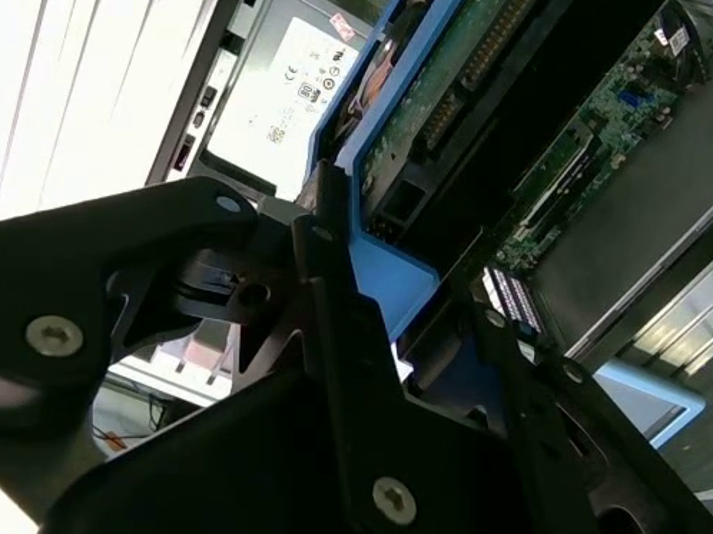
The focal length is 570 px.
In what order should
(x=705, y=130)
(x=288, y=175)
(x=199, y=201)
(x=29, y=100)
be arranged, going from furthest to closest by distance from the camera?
(x=29, y=100)
(x=705, y=130)
(x=288, y=175)
(x=199, y=201)

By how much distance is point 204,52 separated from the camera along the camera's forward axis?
0.316 meters

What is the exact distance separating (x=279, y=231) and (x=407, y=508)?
0.208ft

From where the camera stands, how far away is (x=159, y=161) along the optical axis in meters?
0.349

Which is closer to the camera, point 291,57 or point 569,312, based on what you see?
point 291,57

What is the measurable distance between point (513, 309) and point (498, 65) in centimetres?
41.8

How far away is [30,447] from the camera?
0.210ft

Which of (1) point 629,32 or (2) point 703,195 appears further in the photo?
(2) point 703,195

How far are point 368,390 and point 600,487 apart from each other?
5.2cm

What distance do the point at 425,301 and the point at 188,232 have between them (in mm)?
59

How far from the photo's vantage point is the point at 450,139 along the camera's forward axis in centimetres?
12.3

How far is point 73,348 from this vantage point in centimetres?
6.6

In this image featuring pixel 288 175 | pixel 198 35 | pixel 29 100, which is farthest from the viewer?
pixel 29 100

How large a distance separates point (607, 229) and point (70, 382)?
1.611 ft

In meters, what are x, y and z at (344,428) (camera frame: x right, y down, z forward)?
(-0.002, 0.020, 0.070)

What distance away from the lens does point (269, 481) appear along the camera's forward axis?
0.067 m

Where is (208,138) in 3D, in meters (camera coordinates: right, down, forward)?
(-0.094, -0.082, 0.356)

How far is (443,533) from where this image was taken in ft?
0.228

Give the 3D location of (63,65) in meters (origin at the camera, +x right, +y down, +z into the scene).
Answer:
(-0.256, -0.177, 0.483)

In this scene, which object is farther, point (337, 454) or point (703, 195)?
point (703, 195)

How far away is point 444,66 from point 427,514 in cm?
9.6

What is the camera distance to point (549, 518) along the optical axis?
74 mm

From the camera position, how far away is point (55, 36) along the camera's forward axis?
18.49 inches
